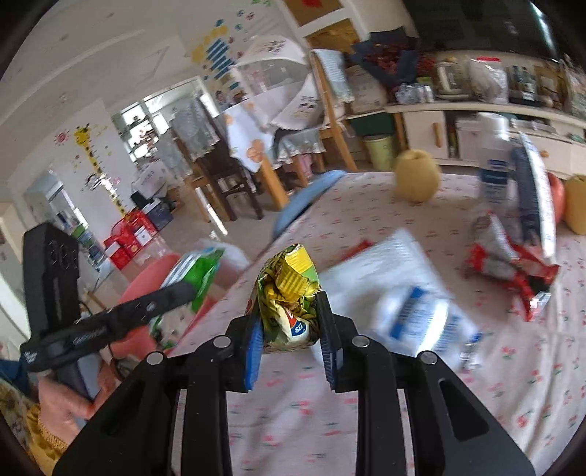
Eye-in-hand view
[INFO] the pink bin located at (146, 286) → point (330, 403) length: 0.426 m
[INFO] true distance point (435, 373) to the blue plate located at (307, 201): 0.401 m
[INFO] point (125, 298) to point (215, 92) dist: 2.654 m
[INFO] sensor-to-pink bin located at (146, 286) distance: 0.398 m
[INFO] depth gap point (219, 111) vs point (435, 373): 2.241 m
